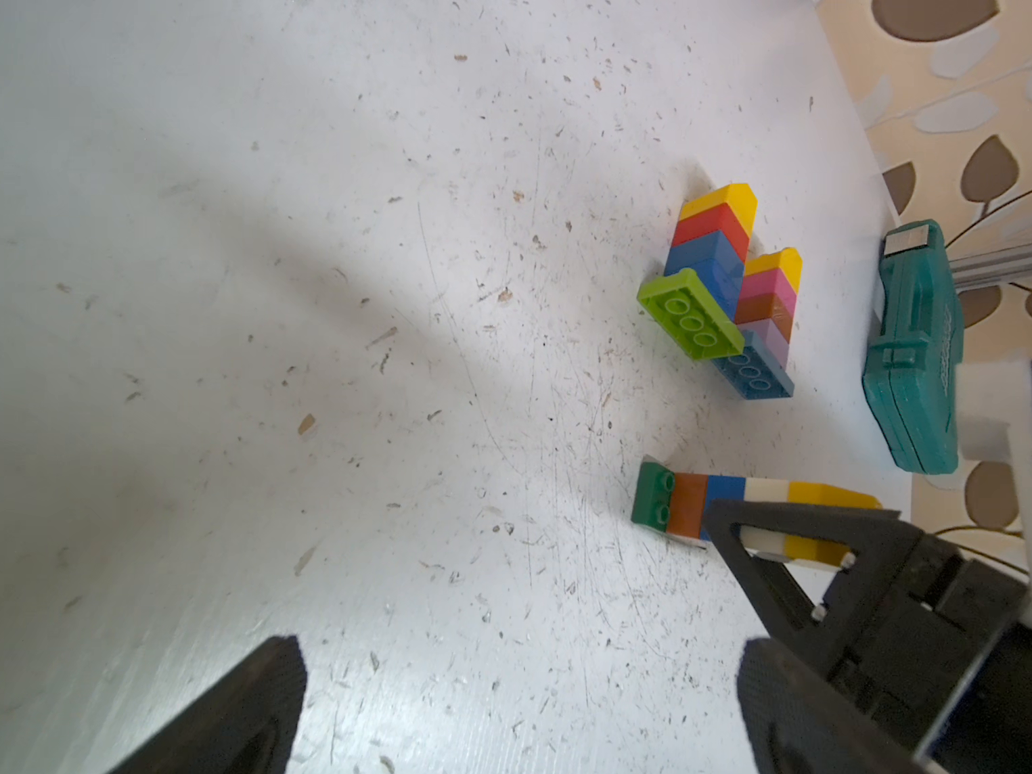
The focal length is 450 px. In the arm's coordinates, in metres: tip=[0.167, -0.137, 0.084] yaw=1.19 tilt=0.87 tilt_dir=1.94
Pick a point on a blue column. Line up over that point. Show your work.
Blue column: at (769, 302)
Spot straight below the gripper: (373, 581)
Gap right in the picture ~ 0.243 m
Gap up in the picture ~ 0.127 m
Picture right, in the arm's axes = (cos(yaw), sin(yaw)) = (cos(1.19), sin(1.19)) = (0.372, 0.928)
Picture up, in the arm's axes = (-sin(yaw), cos(yaw)) = (-0.928, 0.372)
Move = gap right * picture right + gap up * picture up = 0.243 * (0.372, 0.928) + 0.127 * (-0.928, 0.372) = (-0.027, 0.273) m
Goal = tip + move = (0.167, -0.137) + (-0.027, 0.273) = (0.140, 0.136) m
Length of the move = sqrt((-0.027)**2 + 0.273**2) = 0.274 m
Lined up before the move (within 0.02 m)? 0.274 >= 0.02, so no
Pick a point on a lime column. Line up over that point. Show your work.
Lime column: at (711, 245)
Spot straight below the gripper: (373, 581)
Gap right in the picture ~ 0.175 m
Gap up in the picture ~ 0.146 m
Picture right, in the arm's axes = (cos(yaw), sin(yaw)) = (cos(1.19), sin(1.19)) = (0.372, 0.928)
Picture up, in the arm's axes = (-sin(yaw), cos(yaw)) = (-0.928, 0.372)
Move = gap right * picture right + gap up * picture up = 0.175 * (0.372, 0.928) + 0.146 * (-0.928, 0.372) = (-0.070, 0.217) m
Goal = tip + move = (0.167, -0.137) + (-0.070, 0.217) = (0.097, 0.080) m
Length of the move = sqrt((-0.070)**2 + 0.217**2) = 0.228 m
Lined up before the move (within 0.02 m)? 0.228 >= 0.02, so no
